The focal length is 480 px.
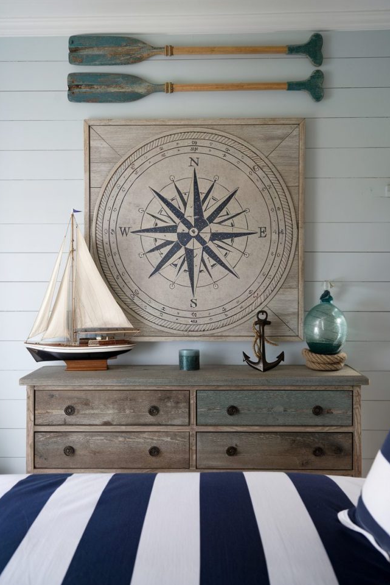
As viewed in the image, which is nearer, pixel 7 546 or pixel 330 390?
pixel 7 546

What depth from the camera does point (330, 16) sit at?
245cm

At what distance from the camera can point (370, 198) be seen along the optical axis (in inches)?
99.5

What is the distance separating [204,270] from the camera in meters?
2.52

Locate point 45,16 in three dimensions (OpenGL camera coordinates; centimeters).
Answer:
(-76, 141, -246)

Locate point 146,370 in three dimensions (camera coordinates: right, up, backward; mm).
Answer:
(-236, -377, -2354)

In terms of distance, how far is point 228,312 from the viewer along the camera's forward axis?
8.26 feet

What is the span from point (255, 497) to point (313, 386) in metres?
1.13

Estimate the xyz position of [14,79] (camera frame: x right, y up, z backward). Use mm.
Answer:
(-950, 1121, -2537)

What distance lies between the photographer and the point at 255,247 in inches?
98.9

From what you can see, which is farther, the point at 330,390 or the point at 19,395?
the point at 19,395

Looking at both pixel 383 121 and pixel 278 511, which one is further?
pixel 383 121

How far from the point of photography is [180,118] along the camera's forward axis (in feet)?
8.29

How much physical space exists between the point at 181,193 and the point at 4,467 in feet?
5.68

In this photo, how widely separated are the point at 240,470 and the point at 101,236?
1330 millimetres

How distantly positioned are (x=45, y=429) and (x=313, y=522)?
1.51 metres

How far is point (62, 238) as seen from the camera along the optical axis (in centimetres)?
255

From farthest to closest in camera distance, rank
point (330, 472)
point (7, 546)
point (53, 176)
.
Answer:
1. point (53, 176)
2. point (330, 472)
3. point (7, 546)

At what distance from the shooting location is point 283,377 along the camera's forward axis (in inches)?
84.9

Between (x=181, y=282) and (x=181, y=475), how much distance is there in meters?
1.38

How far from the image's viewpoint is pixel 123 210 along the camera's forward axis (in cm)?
252

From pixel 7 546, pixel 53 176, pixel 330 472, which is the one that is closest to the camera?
pixel 7 546

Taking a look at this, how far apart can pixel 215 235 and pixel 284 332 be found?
2.03 feet
